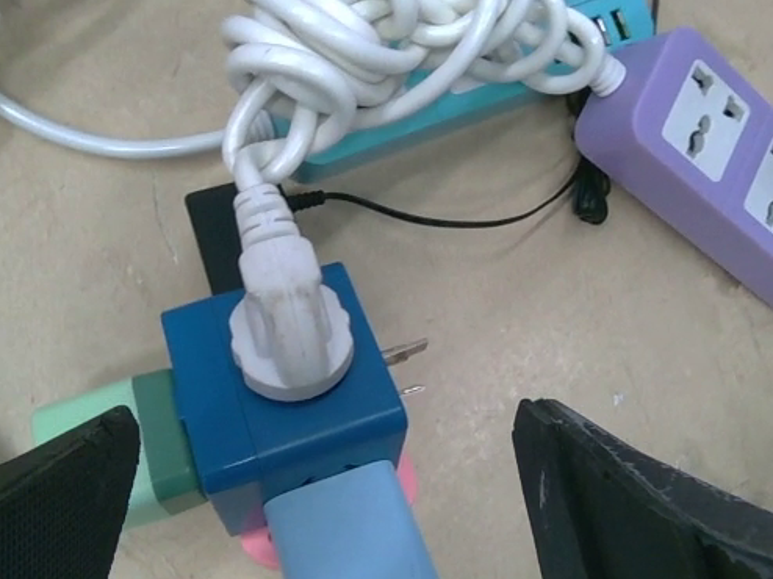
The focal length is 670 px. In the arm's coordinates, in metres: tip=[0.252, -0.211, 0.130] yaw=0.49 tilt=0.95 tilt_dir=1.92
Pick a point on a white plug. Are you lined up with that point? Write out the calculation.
White plug: pixel (291, 345)
Spot straight below the gripper: (318, 401)
Gap right in the picture ≈ -0.008 m
Gap up in the picture ≈ 0.015 m
Picture right, in the arm's axes = (cos(yaw), sin(yaw)) = (cos(0.49), sin(0.49)) = (0.882, 0.471)
Picture up, in the arm's axes = (-sin(yaw), cos(yaw)) = (-0.471, 0.882)
Move = gap right × picture right + gap up × picture up = -0.008 × (0.882, 0.471) + 0.015 × (-0.471, 0.882) = (-0.014, 0.009) m
Target = tip + move = (0.252, -0.211) + (-0.014, 0.009) = (0.238, -0.202) m
Distance to move = √((-0.014)² + 0.009²) = 0.017 m
Lined up (within 0.02 m)? 0.017 < 0.02, so yes
